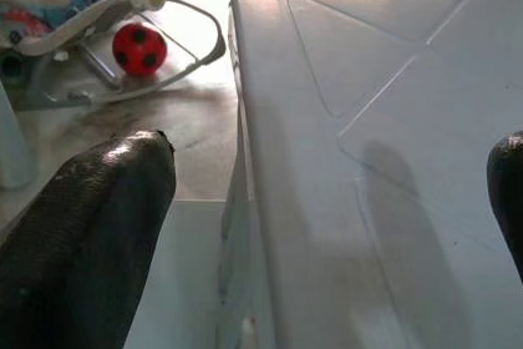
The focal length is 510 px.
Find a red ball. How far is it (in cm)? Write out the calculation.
Position in the image: (138, 50)
Edges: (118, 29), (158, 69)
Span in the image = sqrt((158 - 118)**2 + (69 - 29)**2) = 57 px
Physical span ~ 14.1 cm
Depth = focal length * physical span / span in the image = 510 * 14.1 / 57 = 126.2 cm
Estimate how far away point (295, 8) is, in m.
0.292
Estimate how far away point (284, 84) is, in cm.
22.2
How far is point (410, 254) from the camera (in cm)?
15.2
